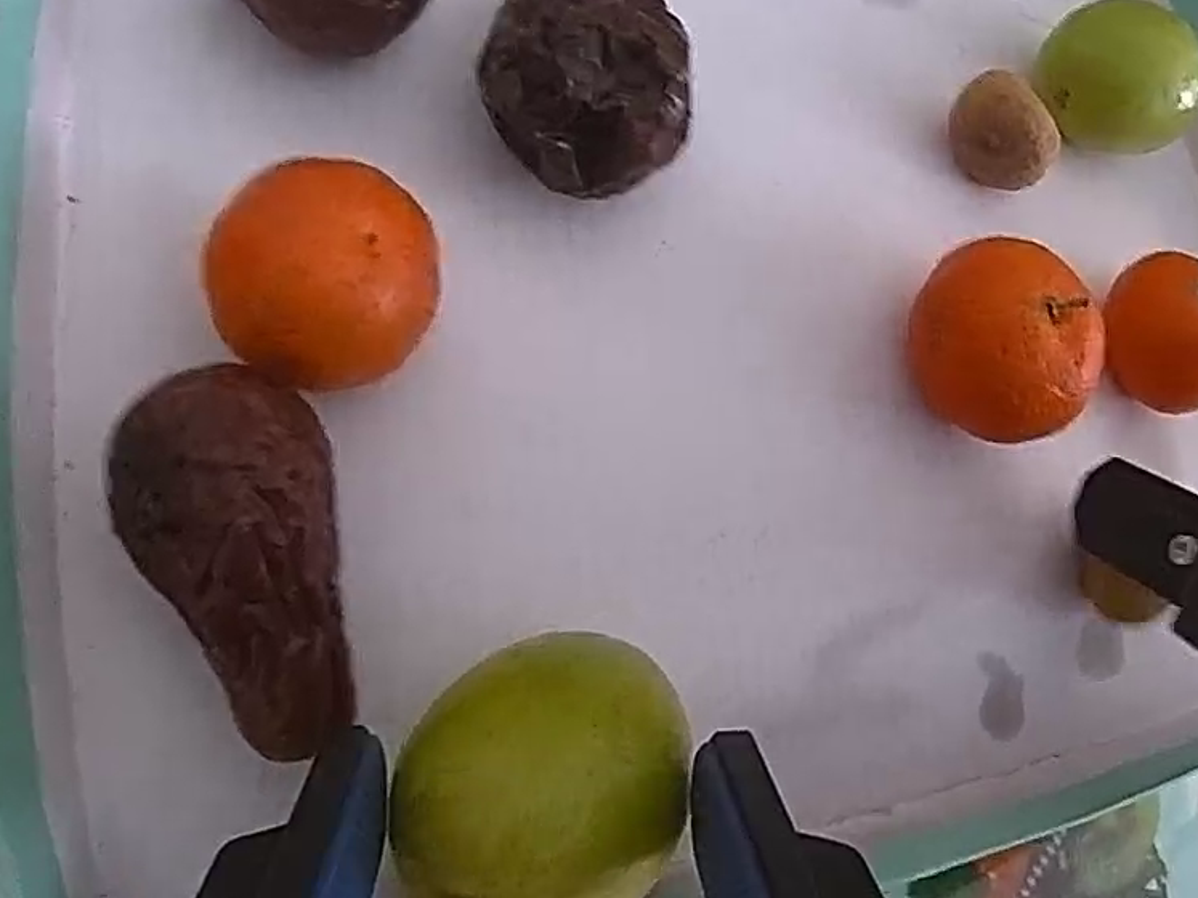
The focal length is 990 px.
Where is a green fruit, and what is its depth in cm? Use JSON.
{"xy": [538, 786], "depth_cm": 11.0}
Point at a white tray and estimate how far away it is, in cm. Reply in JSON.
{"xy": [653, 425], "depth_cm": 16.8}
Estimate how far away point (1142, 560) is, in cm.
14.4
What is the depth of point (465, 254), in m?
0.168
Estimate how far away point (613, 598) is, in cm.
16.1
